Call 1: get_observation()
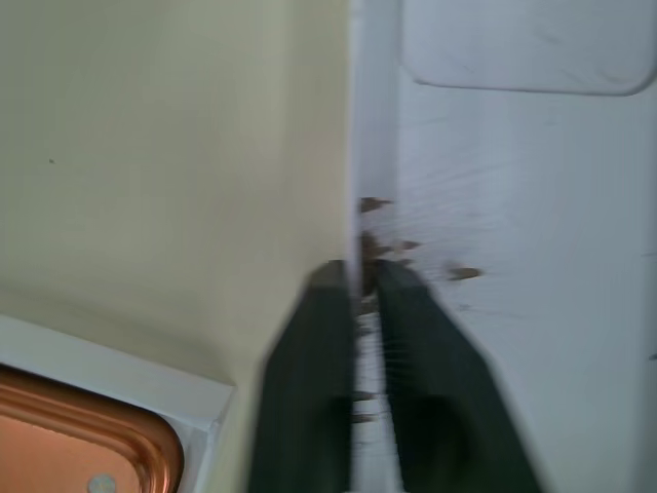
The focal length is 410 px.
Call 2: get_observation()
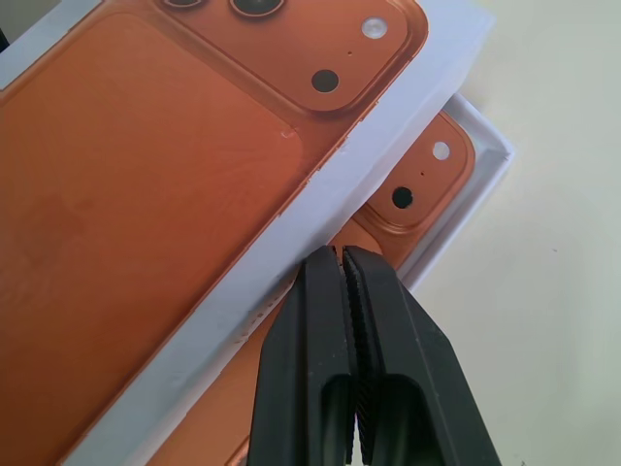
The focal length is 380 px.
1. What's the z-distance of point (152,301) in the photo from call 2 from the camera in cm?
7.9 cm
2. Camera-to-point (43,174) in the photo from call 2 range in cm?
8.6 cm
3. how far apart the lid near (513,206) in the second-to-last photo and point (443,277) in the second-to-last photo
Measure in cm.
2.6 cm
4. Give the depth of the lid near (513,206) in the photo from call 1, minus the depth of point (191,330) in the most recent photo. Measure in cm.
2.7 cm
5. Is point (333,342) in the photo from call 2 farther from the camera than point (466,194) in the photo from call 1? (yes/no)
no
